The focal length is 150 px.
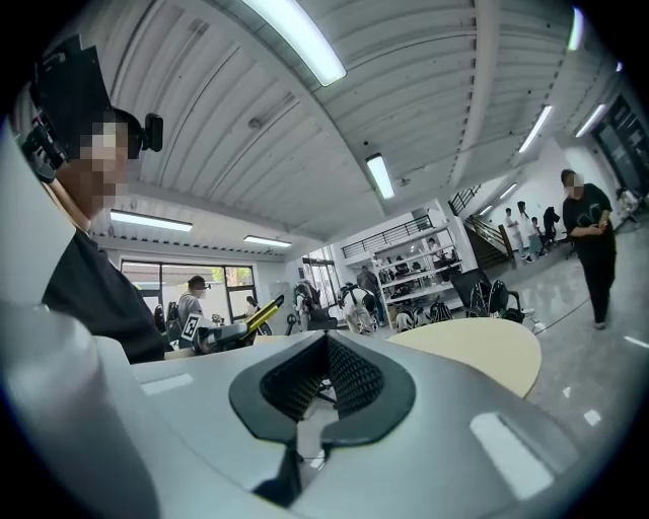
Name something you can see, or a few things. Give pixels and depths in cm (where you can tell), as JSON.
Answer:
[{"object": "table", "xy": [477, 349]}, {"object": "knife", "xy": [267, 310], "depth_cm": 30.0}]

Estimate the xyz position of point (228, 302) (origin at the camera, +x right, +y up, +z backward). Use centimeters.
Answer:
(-269.7, -125.8, -371.8)

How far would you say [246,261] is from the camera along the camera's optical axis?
4.410 metres

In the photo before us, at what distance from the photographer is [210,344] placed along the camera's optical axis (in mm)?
257

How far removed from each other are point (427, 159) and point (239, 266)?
5.334 m

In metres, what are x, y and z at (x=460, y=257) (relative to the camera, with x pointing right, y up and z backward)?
(3.011, -0.020, -2.783)

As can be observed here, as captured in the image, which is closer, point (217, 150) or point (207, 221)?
point (217, 150)

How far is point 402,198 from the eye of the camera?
3.433 meters

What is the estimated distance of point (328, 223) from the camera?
154.24 inches

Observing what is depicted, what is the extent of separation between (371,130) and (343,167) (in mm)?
685

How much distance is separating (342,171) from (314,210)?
1.129m

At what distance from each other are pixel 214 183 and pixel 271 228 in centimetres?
142.6

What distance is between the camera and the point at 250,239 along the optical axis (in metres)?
2.765

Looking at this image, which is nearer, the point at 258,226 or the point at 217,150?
the point at 217,150

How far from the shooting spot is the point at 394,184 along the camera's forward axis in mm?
2817

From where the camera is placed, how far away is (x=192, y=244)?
9.596 ft

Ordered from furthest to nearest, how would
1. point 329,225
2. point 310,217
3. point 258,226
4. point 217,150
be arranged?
1. point 329,225
2. point 310,217
3. point 258,226
4. point 217,150

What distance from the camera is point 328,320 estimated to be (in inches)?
73.52
